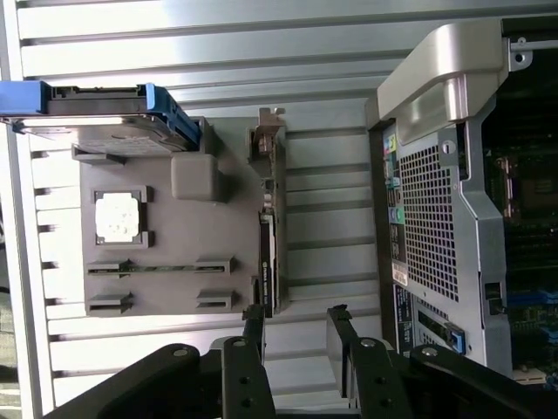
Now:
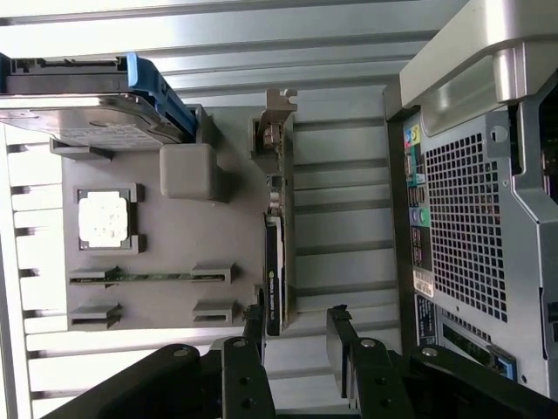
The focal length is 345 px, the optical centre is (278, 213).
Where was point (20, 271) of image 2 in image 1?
[42, 263]
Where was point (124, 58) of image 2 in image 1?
[143, 85]
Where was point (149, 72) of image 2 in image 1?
[163, 97]
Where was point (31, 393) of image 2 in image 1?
[53, 372]
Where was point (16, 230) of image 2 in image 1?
[38, 227]
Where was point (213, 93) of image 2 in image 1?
[214, 105]
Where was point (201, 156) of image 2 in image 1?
[205, 165]
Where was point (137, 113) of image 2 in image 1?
[151, 128]
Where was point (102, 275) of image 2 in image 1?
[116, 266]
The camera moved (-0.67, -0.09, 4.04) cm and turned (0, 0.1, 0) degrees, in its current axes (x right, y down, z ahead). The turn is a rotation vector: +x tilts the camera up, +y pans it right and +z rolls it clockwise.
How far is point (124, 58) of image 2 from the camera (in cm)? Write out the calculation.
Match in image 1: (143, 85)
Lens distortion: small
Without the rotation = (143, 85) rotated by (0, -0.1, 0) degrees = (142, 85)
Parallax in y = 85 - 58 = 27 px
Pixels from centre = 85 - 213 = -128 px
Depth = (focal length * move down - pixels from centre * move ahead) / parallax = (345 * (-0.09) - (-128) * 4.04) / 27 = (-31.05 - (-517.12)) / 27 = 486.07 / 27 = 18.0 cm
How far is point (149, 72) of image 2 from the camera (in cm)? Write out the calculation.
Match in image 1: (163, 97)
Lens distortion: small
Without the rotation = (163, 97) rotated by (0, -0.1, 0) degrees = (162, 97)
Parallax in y = 97 - 72 = 25 px
Pixels from centre = 97 - 213 = -116 px
Depth = (focal length * move down - pixels from centre * move ahead) / parallax = (345 * (-0.09) - (-116) * 4.04) / 25 = (-31.05 - (-468.64)) / 25 = 437.59 / 25 = 17.5 cm
